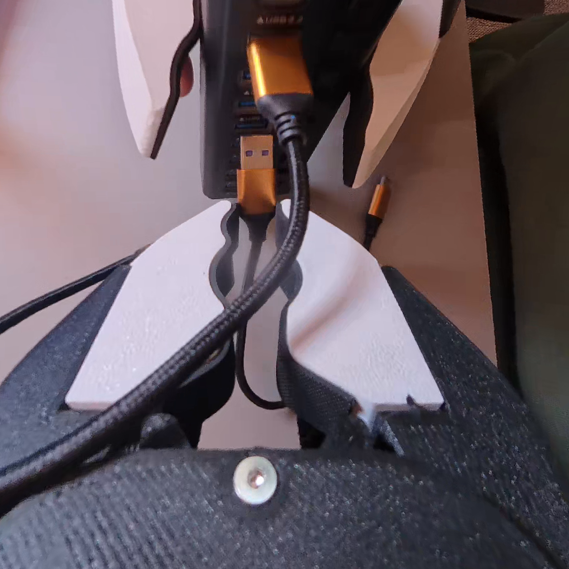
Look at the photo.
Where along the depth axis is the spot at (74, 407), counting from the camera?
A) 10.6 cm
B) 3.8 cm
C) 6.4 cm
C) 6.4 cm
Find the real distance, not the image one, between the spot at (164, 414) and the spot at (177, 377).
0.6 cm
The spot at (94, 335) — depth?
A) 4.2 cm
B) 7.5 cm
B) 7.5 cm
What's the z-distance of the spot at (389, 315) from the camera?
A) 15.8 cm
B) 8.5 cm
B) 8.5 cm
